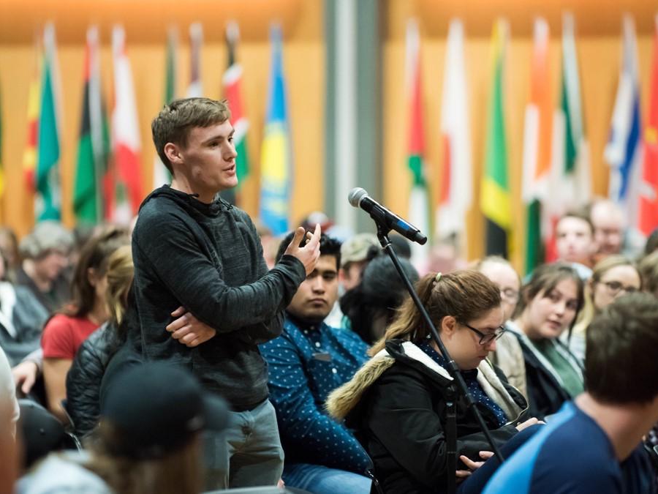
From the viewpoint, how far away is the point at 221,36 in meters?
16.6

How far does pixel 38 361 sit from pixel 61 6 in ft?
31.6

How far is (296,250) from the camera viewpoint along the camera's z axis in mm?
5187

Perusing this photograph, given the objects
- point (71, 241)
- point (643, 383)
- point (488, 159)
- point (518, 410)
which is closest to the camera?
point (643, 383)

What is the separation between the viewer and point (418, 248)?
51.5 ft

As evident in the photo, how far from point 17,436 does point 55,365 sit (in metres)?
3.55

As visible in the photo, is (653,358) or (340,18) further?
(340,18)

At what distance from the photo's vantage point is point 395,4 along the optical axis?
53.5 ft

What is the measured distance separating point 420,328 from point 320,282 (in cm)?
120

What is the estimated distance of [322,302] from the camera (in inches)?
270

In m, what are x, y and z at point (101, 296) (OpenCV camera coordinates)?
(-0.92, 0.20, 7.69)

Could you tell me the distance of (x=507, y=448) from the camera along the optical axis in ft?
15.5

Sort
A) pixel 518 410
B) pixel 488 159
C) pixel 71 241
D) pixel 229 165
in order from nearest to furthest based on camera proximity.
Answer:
1. pixel 229 165
2. pixel 518 410
3. pixel 71 241
4. pixel 488 159

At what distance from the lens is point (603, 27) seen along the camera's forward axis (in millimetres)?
15856

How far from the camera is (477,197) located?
640 inches

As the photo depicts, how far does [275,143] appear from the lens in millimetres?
15967

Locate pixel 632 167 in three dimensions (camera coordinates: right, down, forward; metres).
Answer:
(2.44, -0.63, 15.20)

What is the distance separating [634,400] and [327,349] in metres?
3.45

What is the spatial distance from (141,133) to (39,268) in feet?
16.2

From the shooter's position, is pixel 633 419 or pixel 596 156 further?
pixel 596 156

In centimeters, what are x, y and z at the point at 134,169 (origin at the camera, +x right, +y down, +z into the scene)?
(-163, -65, 1598)

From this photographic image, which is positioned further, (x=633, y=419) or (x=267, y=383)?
(x=267, y=383)

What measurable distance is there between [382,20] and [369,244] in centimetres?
767
